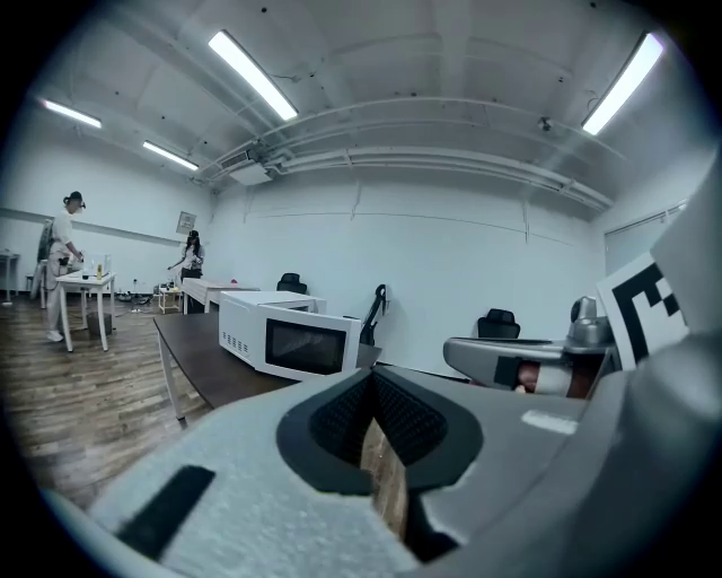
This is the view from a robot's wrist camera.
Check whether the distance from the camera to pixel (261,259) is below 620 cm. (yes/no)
yes
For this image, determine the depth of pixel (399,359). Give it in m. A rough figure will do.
Its depth is about 2.18 m.
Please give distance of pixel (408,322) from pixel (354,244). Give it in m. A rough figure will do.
About 1.32 m apart.
